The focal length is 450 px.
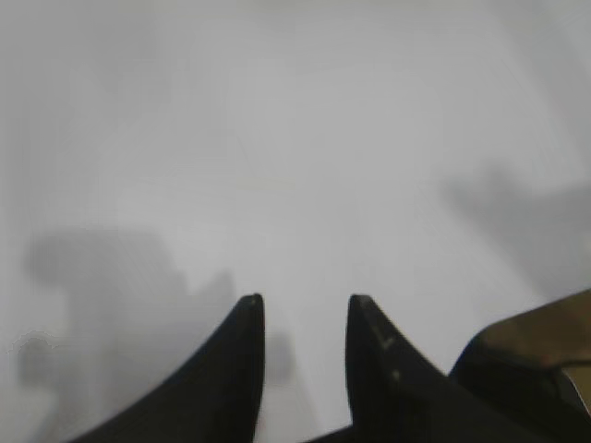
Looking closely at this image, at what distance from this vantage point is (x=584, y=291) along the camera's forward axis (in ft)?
0.879

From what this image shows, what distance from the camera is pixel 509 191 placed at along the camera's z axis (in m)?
0.283

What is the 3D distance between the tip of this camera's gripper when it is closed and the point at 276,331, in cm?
13.7

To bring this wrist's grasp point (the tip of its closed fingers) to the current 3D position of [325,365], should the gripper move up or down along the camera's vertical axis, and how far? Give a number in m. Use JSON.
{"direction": "down", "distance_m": 0.052}

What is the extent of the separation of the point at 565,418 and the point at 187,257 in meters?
0.225

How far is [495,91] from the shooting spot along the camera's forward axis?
302 millimetres

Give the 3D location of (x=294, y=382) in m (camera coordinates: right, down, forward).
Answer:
(-0.001, 0.095, 0.245)

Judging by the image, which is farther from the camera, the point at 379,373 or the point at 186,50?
the point at 186,50

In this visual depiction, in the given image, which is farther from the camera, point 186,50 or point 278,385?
point 186,50

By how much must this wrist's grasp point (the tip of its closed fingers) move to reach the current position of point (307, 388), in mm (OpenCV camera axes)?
(3, 62, 125)

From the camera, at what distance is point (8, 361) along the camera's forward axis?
0.241 metres

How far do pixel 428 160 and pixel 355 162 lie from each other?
0.046 m

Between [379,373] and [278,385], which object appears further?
[278,385]

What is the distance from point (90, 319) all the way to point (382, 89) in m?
0.223

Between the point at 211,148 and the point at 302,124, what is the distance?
0.059 meters

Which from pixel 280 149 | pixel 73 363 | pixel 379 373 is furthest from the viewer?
pixel 280 149

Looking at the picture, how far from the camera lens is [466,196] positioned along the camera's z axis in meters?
0.281

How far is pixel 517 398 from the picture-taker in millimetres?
249

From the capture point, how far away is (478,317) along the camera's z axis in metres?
0.261

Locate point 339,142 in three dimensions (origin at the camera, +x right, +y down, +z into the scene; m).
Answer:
(0.027, -0.040, 0.286)

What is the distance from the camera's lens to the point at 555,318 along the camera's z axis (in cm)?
26.3

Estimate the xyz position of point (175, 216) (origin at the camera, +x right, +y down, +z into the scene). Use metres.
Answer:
(-0.071, 0.006, 0.267)

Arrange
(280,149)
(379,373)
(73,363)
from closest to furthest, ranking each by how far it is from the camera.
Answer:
(379,373) → (73,363) → (280,149)

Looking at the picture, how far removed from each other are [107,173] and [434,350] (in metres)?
0.215

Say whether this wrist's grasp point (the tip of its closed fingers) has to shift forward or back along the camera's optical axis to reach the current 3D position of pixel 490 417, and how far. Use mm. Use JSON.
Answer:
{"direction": "back", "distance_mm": 52}

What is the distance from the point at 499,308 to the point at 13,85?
322mm

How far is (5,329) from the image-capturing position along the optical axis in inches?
9.66
